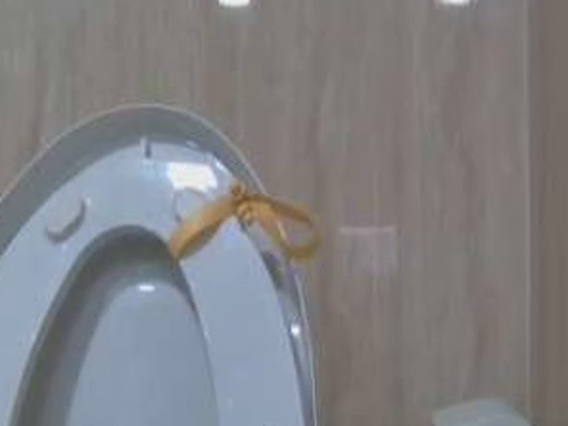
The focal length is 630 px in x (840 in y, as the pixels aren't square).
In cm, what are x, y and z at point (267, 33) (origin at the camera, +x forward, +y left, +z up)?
(93.5, 2.2, 19.5)

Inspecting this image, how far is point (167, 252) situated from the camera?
65.4cm

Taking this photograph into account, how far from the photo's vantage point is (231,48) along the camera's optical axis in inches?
36.92

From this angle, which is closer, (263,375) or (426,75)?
(263,375)

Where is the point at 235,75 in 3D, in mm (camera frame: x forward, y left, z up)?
(934, 70, 149)

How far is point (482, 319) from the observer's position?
88.0 cm

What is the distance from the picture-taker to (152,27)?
3.110 feet

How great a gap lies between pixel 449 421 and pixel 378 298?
181mm

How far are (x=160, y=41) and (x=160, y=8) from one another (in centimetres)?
3.6

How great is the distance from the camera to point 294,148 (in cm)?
92.2

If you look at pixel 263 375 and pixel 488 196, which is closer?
pixel 263 375

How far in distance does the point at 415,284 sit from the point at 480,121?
0.203 meters

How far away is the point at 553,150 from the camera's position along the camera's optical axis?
0.792m

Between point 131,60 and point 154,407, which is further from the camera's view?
point 131,60

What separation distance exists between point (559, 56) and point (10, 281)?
668 mm

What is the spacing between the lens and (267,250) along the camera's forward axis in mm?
616

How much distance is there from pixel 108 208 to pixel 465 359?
20.57 inches

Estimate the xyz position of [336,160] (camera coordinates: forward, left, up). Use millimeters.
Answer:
(916, -79, 57)

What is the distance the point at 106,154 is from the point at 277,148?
0.967 ft

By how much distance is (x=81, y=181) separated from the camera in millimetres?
673

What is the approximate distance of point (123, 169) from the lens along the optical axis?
2.207 feet
